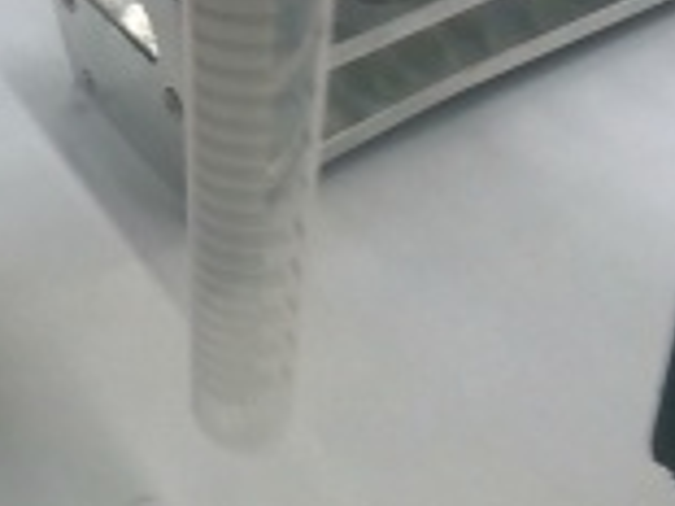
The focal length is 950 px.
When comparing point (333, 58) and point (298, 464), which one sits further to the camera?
point (333, 58)

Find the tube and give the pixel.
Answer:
[250,163]

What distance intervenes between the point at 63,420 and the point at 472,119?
14.8cm

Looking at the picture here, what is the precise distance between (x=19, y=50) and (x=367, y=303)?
7.04 inches

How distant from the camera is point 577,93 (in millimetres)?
296

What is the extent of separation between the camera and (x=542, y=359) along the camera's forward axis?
22.5cm

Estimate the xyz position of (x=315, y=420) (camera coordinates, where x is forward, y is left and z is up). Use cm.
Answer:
(21.4, 0.6, -3.7)

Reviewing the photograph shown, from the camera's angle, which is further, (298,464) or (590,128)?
(590,128)

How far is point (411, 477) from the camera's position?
203 millimetres

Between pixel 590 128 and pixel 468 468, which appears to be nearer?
pixel 468 468

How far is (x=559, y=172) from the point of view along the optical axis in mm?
271

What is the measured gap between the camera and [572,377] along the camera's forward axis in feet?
0.726

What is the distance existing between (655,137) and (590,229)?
1.65 inches

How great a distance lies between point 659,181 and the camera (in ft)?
0.878

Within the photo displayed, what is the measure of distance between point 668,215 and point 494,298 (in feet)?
0.169

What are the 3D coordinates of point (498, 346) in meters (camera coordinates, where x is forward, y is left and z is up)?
(0.229, -0.035, -0.022)

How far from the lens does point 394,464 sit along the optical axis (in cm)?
20.5

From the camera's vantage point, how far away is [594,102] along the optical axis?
0.293 metres
